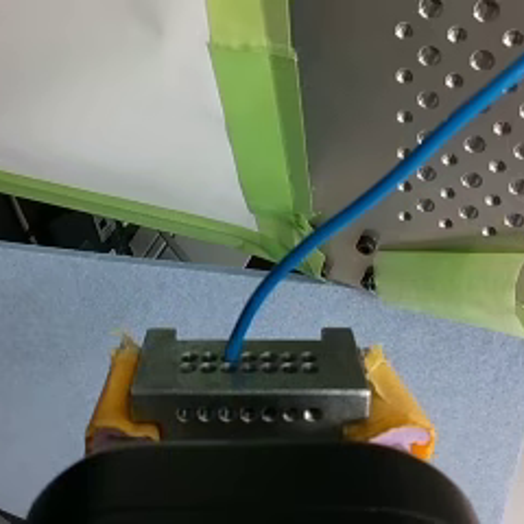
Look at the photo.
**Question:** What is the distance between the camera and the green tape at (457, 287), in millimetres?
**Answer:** about 338 mm

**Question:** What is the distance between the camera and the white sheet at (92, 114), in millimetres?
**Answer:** about 387 mm

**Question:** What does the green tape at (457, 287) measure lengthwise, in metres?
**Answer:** about 0.077 m

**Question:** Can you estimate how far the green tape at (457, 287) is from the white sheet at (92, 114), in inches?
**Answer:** about 8.9 in

